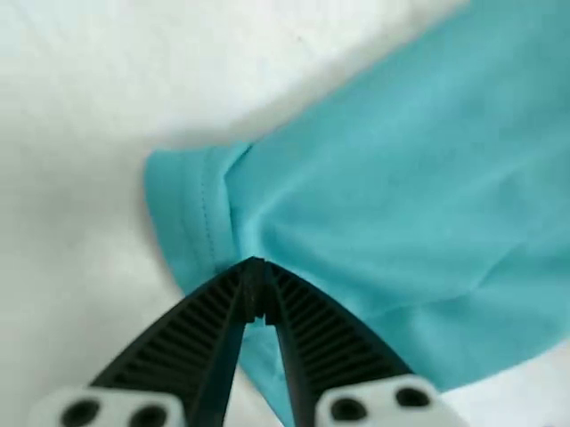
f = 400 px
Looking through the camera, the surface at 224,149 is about 13 centimetres away.
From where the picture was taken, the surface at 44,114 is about 12 centimetres away.
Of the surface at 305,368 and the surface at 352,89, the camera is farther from the surface at 352,89.
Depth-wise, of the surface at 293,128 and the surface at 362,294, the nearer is the surface at 293,128.
